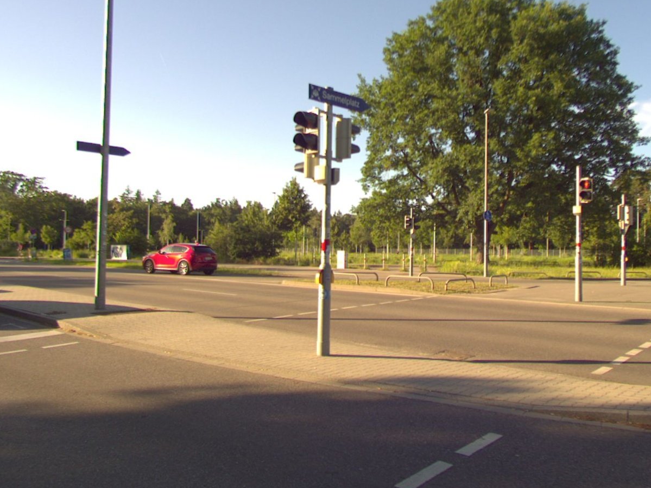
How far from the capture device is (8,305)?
495 inches

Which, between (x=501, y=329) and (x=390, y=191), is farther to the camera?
(x=390, y=191)

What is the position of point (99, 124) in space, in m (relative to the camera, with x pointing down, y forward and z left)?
(-2.43, 11.50, 4.67)

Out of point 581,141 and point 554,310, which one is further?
point 581,141

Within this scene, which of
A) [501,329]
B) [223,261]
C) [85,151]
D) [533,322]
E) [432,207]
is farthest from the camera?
[432,207]

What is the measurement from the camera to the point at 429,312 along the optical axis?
1171 centimetres

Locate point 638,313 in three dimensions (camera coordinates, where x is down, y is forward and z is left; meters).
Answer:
(1.41, 11.08, -6.59)

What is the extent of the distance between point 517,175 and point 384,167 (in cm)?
927

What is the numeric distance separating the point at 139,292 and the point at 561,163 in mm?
35625

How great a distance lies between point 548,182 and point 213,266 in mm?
20957

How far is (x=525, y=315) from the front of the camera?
11.0 m

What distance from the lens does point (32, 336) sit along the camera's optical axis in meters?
8.89

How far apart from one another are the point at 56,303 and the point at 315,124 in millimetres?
9043

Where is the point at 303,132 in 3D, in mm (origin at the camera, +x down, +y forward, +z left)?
(-1390, 6953, 269)

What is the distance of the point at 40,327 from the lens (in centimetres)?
965

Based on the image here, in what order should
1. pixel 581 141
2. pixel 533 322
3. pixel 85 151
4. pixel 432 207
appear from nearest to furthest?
pixel 533 322
pixel 85 151
pixel 581 141
pixel 432 207

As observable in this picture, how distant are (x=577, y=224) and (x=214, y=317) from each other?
3924 cm

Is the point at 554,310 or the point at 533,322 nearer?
the point at 533,322

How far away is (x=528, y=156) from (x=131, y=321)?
27.3m

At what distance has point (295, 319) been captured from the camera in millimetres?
10804

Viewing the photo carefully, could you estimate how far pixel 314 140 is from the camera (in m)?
6.90

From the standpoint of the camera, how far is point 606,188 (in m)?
36.5

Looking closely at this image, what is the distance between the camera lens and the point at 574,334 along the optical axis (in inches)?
335
